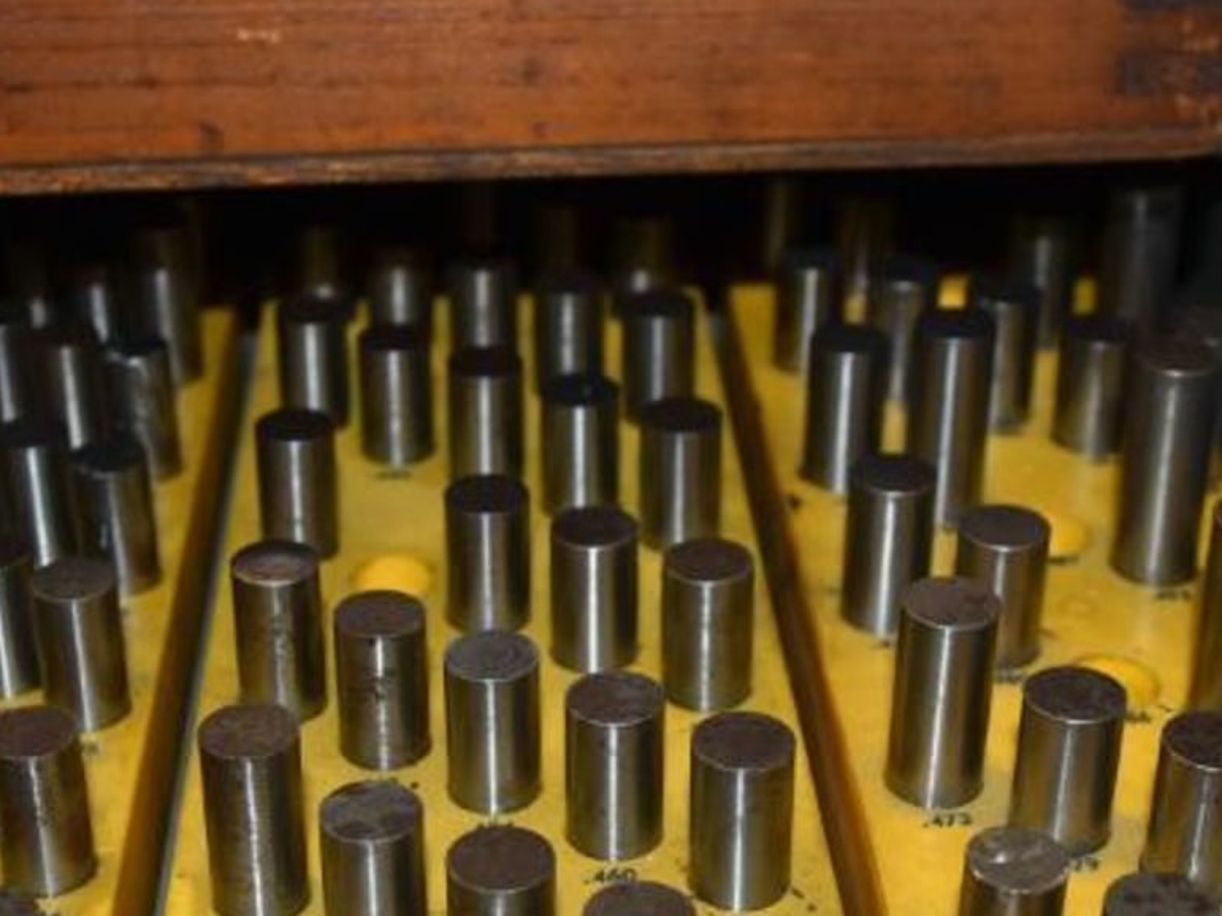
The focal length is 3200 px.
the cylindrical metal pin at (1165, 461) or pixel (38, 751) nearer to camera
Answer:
pixel (38, 751)
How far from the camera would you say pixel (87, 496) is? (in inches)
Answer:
17.1 inches
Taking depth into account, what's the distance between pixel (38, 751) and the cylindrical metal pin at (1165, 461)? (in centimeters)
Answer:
15.9 centimeters
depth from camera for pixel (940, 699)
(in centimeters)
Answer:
38.7 centimeters
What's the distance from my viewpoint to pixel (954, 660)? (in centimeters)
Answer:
38.5 centimeters
